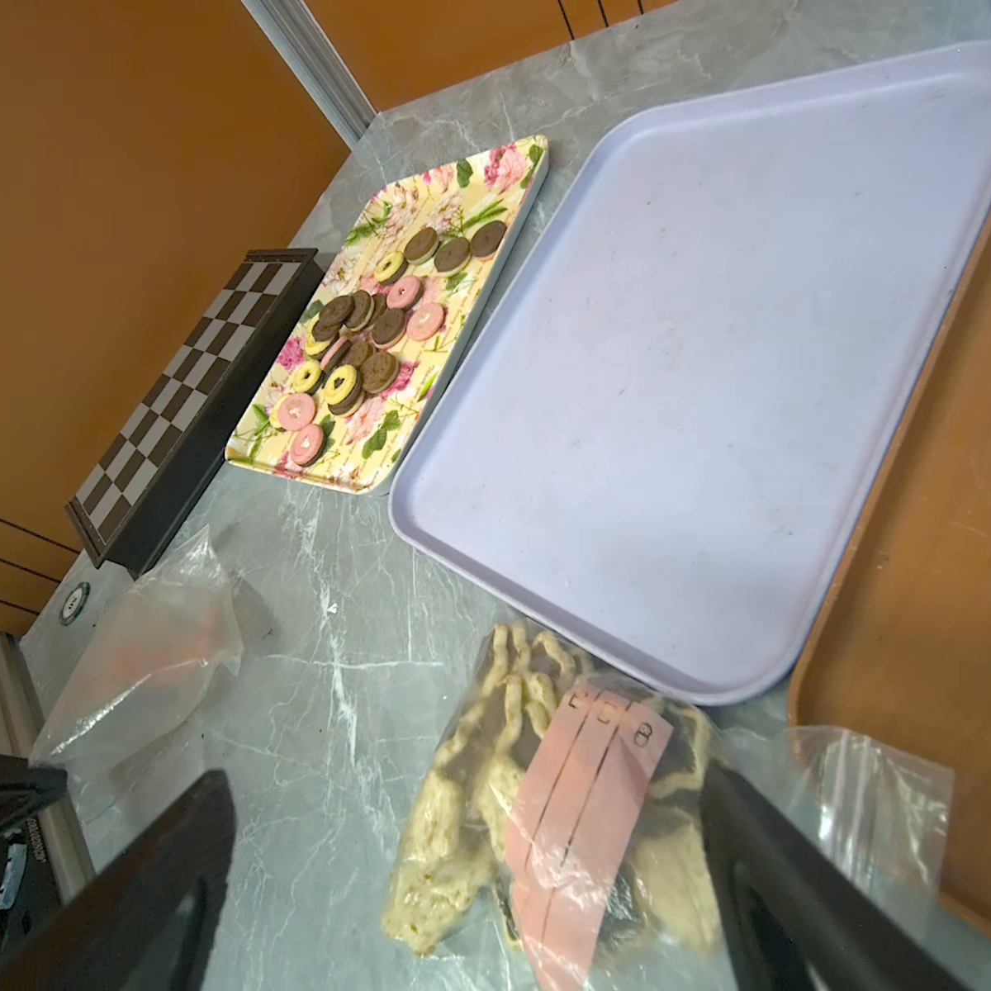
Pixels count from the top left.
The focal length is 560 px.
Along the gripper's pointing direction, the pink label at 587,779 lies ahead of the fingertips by 0.059 m.
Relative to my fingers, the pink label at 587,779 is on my right.
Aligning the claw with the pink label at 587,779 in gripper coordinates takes 0.038 m right and 0.073 m down.
